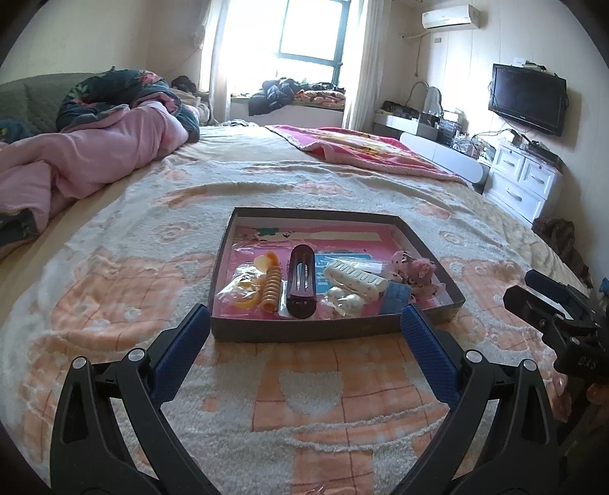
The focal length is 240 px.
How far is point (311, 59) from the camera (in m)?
2.596
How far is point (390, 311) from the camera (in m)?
0.239
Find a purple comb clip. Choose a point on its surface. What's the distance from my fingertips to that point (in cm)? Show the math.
Where the fingertips would meet: pixel (303, 303), depth ~ 13.1 cm
Purple comb clip: pixel (301, 301), depth ~ 23.1 cm
Ahead = object depth - fingertip depth = 23.1 - 13.1 = 10.0 cm
Right of the fingertips ~ -0.2 cm
Down from the fingertips ~ 2.4 cm
Total distance = sqrt(ahead**2 + right**2 + down**2) = sqrt(10.0**2 + (-0.2)**2 + 2.4**2) = 10.3 cm
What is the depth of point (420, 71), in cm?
214.8
